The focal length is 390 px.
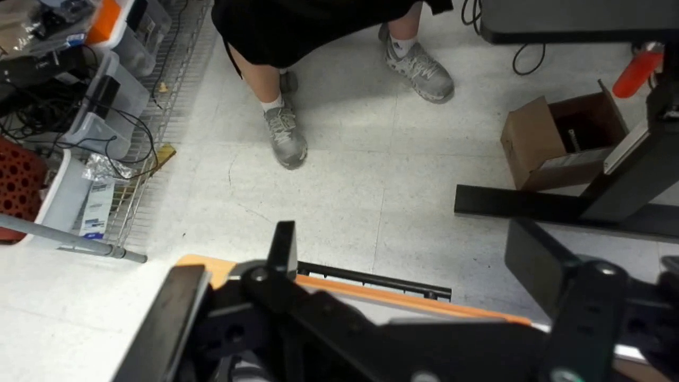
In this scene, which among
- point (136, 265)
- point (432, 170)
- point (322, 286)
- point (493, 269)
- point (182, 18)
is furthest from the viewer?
point (182, 18)

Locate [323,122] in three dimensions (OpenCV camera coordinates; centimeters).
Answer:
(-4.7, -21.5, 122.1)

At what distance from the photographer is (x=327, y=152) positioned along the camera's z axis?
46.26 inches

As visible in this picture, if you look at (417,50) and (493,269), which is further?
(417,50)

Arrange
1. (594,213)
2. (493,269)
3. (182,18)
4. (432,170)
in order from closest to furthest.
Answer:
(594,213), (493,269), (432,170), (182,18)

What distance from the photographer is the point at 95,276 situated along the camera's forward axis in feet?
4.00

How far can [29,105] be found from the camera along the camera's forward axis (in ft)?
3.54

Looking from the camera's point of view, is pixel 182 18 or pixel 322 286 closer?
pixel 322 286

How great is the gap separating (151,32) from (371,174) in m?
0.94

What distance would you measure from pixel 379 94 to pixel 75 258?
3.646 ft

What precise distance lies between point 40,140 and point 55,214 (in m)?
0.26

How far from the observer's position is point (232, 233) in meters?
1.15

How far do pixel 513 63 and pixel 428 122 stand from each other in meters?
0.30

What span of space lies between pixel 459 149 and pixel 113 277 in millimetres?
1100

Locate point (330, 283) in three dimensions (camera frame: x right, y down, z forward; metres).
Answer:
(-0.009, 0.099, 0.415)

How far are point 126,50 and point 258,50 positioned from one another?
1.970ft

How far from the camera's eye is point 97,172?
1183 mm

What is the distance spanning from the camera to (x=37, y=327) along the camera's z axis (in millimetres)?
1194

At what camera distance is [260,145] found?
125.0 centimetres

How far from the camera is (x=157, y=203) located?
4.160 ft

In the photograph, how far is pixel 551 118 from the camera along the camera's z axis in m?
0.85

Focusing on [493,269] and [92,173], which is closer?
[493,269]

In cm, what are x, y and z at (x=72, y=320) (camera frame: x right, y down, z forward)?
(-80.2, 39.2, 117.5)
